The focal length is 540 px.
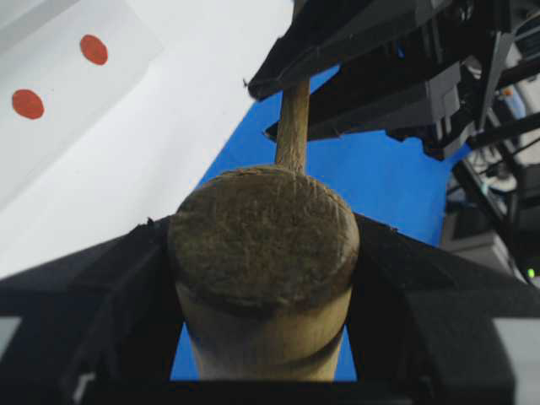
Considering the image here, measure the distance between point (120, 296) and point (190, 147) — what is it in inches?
11.85

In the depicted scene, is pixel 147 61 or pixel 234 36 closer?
pixel 147 61

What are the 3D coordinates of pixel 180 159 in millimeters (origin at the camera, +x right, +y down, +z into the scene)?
(-57, -28, 380)

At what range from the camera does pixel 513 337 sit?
0.251 feet

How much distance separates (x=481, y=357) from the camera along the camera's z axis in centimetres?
7.5

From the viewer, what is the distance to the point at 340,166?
531 mm

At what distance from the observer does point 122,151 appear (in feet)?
1.137

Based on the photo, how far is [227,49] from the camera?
1.489 feet

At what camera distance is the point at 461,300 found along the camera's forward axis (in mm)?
89

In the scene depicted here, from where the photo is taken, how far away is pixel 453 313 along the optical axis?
0.087 m

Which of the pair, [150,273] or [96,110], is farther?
[96,110]

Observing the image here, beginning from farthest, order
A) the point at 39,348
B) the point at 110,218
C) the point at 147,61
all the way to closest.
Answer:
the point at 147,61 → the point at 110,218 → the point at 39,348

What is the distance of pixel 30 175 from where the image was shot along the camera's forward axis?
0.291 meters

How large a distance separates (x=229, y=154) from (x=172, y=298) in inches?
11.60

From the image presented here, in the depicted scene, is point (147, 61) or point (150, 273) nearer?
point (150, 273)

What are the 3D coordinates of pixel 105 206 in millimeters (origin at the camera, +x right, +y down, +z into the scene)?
(-95, 4, 326)

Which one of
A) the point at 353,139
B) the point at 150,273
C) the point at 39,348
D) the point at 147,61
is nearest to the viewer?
the point at 39,348

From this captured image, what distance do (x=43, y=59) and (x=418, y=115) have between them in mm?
218

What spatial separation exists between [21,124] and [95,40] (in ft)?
0.278

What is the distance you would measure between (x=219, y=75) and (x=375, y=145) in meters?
0.226

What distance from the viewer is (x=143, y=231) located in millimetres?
132

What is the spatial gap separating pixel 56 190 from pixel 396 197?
39.3cm

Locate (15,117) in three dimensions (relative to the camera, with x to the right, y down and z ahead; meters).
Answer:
(-0.132, -0.044, 0.288)
